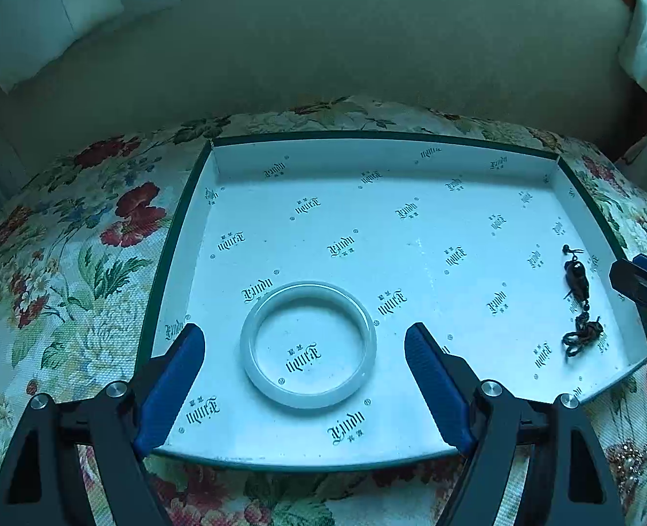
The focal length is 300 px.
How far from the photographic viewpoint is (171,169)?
269 mm

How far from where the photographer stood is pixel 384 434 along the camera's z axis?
0.420 feet

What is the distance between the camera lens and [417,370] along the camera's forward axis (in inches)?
4.08

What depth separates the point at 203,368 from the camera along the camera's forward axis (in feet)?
0.473

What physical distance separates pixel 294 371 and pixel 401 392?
0.185 feet

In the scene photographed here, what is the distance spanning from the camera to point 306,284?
164 millimetres

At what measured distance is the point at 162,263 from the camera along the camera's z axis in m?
0.145

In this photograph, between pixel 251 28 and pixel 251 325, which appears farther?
pixel 251 28

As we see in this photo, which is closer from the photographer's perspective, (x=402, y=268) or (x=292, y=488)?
(x=292, y=488)

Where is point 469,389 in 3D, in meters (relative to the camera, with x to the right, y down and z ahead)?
(0.044, 0.038, 0.076)

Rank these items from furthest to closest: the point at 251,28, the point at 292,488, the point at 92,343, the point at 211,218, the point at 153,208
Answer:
1. the point at 251,28
2. the point at 153,208
3. the point at 211,218
4. the point at 92,343
5. the point at 292,488

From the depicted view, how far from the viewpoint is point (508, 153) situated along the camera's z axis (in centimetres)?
22.2

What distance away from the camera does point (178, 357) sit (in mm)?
88

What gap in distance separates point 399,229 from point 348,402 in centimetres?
11.8

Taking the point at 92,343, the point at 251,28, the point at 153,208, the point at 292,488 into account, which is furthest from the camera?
the point at 251,28

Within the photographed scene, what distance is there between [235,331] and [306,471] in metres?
0.088

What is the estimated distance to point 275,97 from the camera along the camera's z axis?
1.226 feet

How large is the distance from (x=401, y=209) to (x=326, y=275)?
0.079m

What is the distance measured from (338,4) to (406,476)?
45.4 centimetres

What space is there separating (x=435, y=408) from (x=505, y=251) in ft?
0.507

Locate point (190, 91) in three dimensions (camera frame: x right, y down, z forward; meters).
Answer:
(-0.182, -0.237, 0.337)

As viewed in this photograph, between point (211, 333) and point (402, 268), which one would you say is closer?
point (211, 333)

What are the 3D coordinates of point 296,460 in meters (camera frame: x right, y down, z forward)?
(-0.011, 0.094, 0.120)
